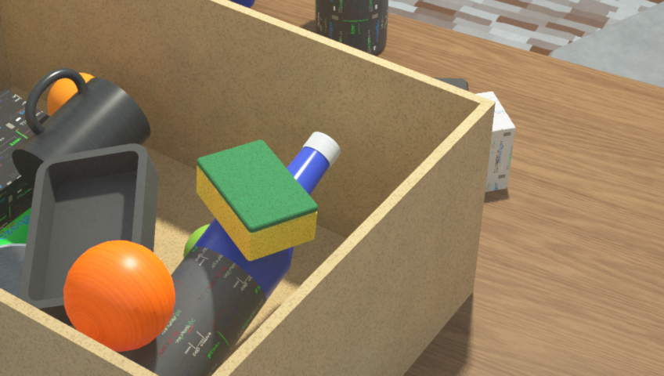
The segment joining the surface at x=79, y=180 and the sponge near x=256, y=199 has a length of 8 inches.
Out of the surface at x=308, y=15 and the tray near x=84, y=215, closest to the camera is the tray near x=84, y=215.
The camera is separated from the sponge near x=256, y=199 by 39 inches.
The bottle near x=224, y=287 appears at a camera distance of 39 inches.
